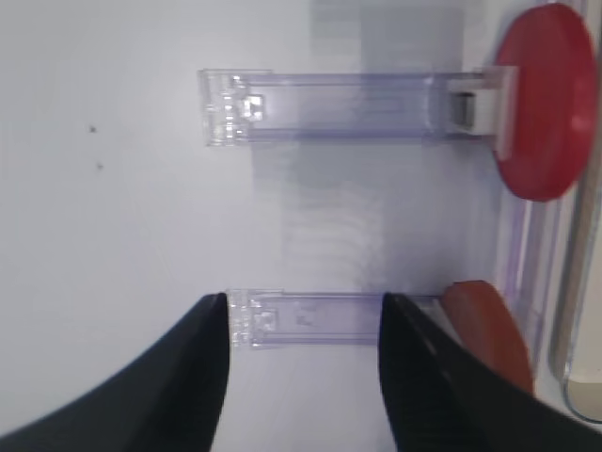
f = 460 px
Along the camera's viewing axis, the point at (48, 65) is 9 in out.
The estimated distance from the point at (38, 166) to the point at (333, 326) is 8 in.
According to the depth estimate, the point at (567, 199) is 10 in from the camera.
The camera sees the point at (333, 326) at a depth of 11 in.
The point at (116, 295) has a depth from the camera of 11 in.
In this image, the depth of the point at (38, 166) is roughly 10 in.
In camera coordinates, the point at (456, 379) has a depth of 3 in.
